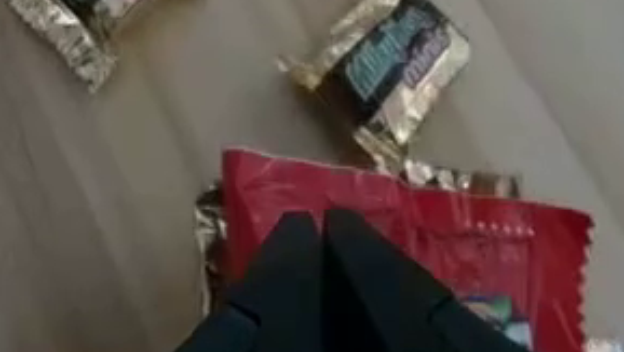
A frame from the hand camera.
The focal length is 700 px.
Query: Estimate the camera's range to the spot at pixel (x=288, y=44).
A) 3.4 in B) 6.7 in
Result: B)
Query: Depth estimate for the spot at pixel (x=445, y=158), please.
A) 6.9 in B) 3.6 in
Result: A)
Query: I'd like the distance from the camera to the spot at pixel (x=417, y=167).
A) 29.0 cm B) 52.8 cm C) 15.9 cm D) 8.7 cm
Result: C)
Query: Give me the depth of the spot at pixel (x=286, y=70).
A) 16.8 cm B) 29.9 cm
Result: A)
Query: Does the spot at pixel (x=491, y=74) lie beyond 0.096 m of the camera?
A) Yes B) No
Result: A)
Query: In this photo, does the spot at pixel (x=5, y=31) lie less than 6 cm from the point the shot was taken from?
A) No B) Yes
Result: A)
